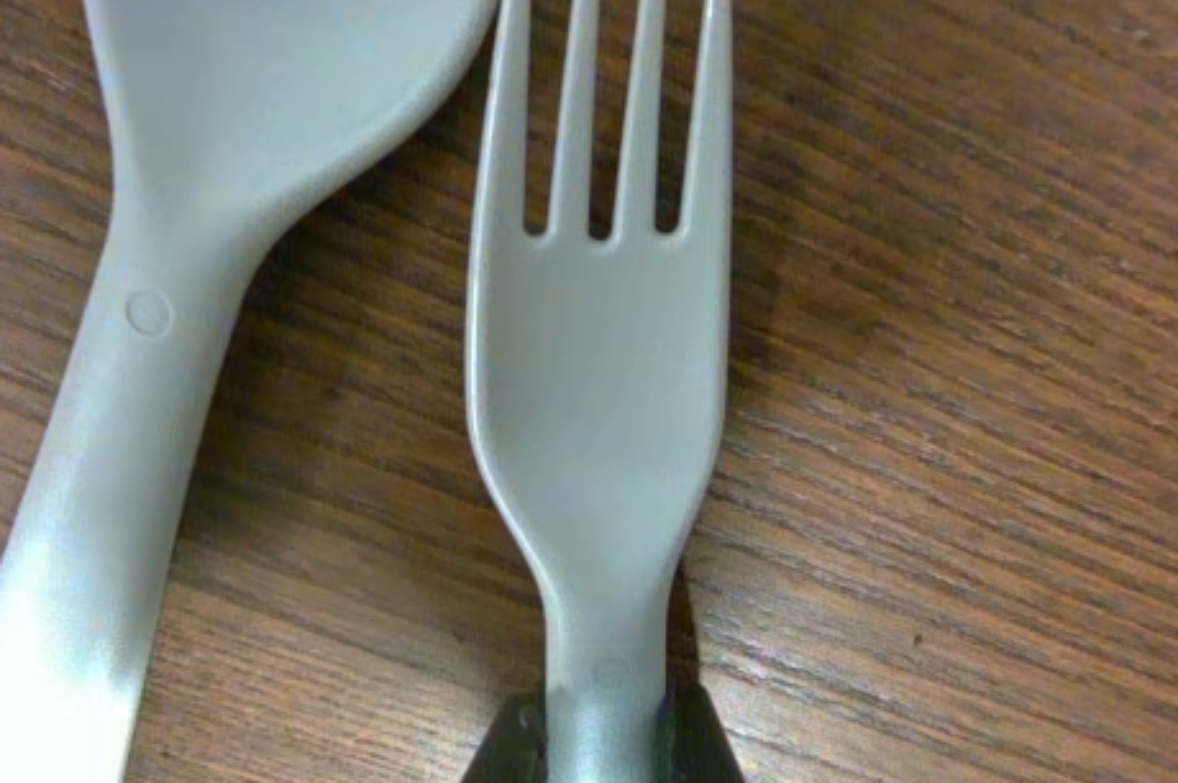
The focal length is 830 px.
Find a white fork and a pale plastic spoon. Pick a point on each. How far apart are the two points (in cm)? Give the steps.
White fork: pixel (592, 313), depth ≈ 7.8 cm
Pale plastic spoon: pixel (275, 75), depth ≈ 7.0 cm
Offset across the image ≈ 3.3 cm
Depth offset = 7.8 - 7.0 = 0.8 cm
Total distance = √(offset across the image² + depth offset²) = √(3.3² + 0.8²) = 3.4 cm
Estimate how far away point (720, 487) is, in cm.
9.0
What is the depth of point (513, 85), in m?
0.075
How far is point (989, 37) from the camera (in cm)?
7.8
